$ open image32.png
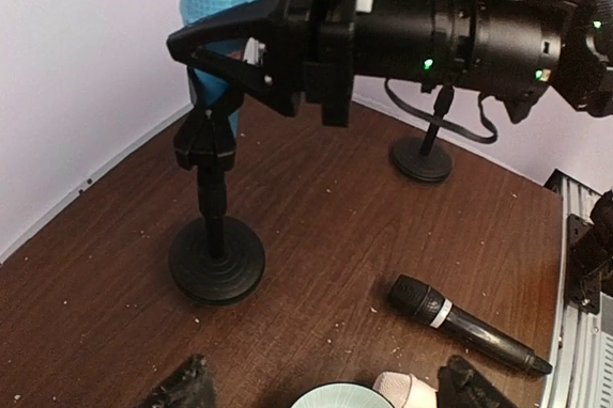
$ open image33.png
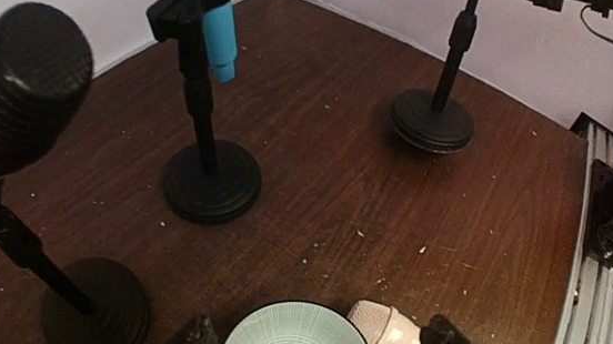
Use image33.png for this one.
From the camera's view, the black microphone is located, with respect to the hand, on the left.
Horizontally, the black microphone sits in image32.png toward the right.
